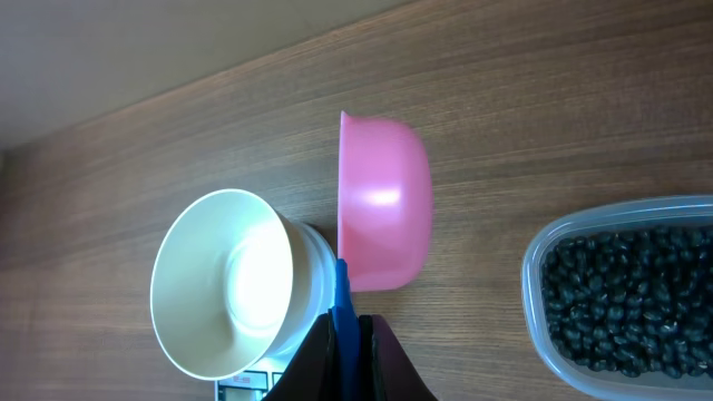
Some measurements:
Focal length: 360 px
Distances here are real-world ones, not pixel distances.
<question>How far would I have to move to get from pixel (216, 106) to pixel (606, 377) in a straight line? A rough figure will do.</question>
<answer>54 cm</answer>
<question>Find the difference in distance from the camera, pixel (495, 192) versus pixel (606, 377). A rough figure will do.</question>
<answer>11 cm</answer>
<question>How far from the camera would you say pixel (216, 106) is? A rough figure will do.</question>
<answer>54 cm</answer>
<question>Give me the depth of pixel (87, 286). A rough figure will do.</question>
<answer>57 cm</answer>
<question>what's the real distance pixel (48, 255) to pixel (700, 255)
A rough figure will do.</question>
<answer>87 cm</answer>
